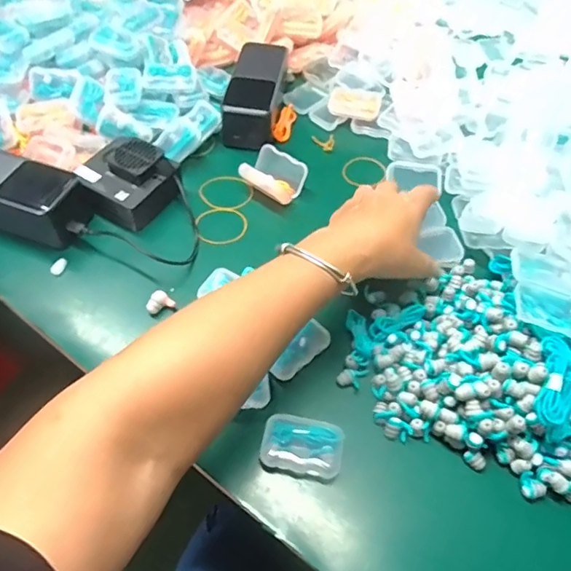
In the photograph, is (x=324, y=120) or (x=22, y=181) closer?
(x=22, y=181)

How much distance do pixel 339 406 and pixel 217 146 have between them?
30.3 centimetres

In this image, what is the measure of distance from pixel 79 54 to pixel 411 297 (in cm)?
43.6

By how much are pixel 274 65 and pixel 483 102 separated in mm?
232

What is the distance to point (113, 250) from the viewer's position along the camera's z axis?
445 millimetres

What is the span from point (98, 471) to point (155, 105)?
415 mm

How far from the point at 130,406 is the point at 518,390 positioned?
0.254 meters

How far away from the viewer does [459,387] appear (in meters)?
0.345

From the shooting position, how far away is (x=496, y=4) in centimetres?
73.1

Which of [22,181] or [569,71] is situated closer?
[22,181]

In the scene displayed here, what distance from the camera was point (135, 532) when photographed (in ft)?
0.751

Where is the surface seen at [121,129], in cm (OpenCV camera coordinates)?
(-16.2, -15.5, 50.2)

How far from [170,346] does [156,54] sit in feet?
1.370

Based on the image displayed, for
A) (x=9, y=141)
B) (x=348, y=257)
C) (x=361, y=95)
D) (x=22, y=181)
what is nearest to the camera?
(x=348, y=257)

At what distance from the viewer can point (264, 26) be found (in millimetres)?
614

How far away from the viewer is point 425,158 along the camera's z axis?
0.510 m

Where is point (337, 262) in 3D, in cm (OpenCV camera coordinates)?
(3.4, -1.5, 33.4)

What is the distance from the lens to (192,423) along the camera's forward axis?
25.3cm

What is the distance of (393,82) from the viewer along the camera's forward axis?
1.868 ft

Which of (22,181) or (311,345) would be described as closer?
(311,345)

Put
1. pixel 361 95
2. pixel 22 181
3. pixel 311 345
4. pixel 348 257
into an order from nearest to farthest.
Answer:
1. pixel 348 257
2. pixel 311 345
3. pixel 22 181
4. pixel 361 95

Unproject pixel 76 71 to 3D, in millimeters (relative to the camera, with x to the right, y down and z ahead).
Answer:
(-220, -225, 534)

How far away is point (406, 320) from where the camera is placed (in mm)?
410
